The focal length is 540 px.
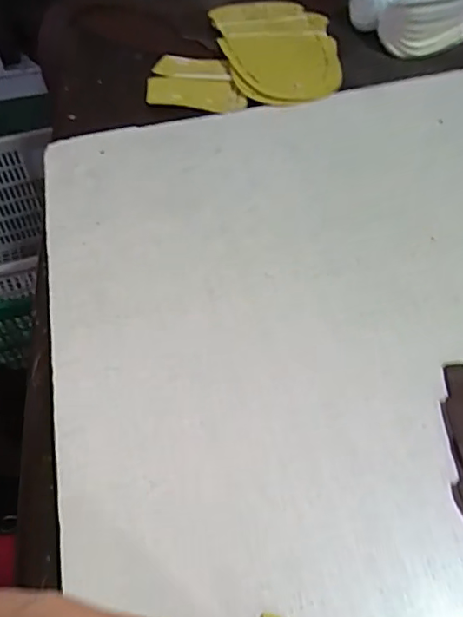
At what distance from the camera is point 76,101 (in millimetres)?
493

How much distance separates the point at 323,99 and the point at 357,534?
0.348 meters

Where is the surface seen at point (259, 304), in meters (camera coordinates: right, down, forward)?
(0.016, -0.002, 0.314)

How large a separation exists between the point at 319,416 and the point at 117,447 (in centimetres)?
9.9

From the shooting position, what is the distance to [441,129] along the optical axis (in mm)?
428

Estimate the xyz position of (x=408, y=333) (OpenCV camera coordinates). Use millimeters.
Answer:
(96, 14, 297)

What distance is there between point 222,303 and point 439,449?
13.9 cm

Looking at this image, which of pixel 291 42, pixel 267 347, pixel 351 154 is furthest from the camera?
pixel 291 42

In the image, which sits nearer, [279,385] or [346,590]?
[346,590]

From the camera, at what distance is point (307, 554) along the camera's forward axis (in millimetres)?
226

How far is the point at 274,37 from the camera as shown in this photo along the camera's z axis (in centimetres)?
51.8

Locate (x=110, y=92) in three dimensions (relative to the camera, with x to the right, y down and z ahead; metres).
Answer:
(-0.108, -0.193, 0.484)

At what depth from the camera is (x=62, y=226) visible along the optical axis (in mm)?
359

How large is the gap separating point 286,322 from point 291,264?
1.72 inches

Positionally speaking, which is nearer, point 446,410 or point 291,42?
point 446,410

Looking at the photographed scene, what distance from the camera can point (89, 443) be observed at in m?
0.259

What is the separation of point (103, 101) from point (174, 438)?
0.339 metres

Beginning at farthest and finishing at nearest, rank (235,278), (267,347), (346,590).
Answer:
(235,278)
(267,347)
(346,590)

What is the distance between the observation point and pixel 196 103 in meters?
0.451

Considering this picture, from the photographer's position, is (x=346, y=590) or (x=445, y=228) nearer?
(x=346, y=590)

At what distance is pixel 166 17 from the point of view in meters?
0.591

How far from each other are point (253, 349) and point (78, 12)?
47.5 cm

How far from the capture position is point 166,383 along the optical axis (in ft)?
0.926
